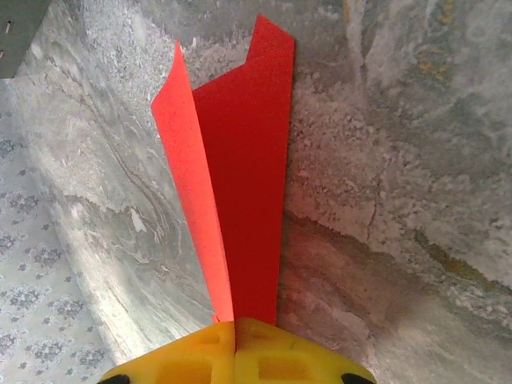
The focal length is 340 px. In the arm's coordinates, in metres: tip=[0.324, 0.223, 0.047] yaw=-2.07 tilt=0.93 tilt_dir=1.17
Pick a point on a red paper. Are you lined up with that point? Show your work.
Red paper: at (223, 129)
Where the gripper would land if lowered vertically: (315, 285)
Gap right in the picture ≈ -0.028 m
Gap up in the picture ≈ 0.047 m
Picture right, in the arm's axes = (cos(yaw), sin(yaw)) = (cos(-2.07), sin(-2.07)) = (-0.479, -0.878)
Picture up, in the arm's axes = (-sin(yaw), cos(yaw)) = (0.878, -0.479)
Move = gap right × picture right + gap up × picture up = -0.028 × (-0.479, -0.878) + 0.047 × (0.878, -0.479) = (0.055, 0.002) m
New position = tip + move = (0.324, 0.223) + (0.055, 0.002) = (0.379, 0.225) m
Distance to move = √(0.055² + 0.002²) = 0.055 m
Lined up (within 0.02 m)? 0.055 ≥ 0.02, so no
